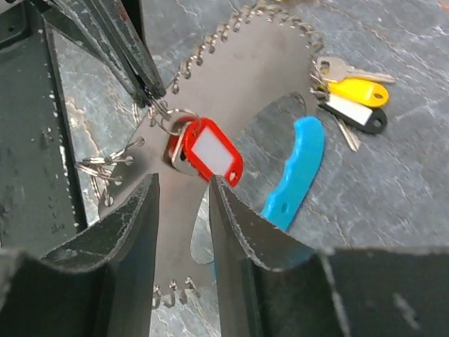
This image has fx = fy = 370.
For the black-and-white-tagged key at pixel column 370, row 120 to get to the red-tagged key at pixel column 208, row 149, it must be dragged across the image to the left.
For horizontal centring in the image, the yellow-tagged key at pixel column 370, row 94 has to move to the left.
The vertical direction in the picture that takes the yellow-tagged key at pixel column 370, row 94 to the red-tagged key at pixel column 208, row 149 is down.
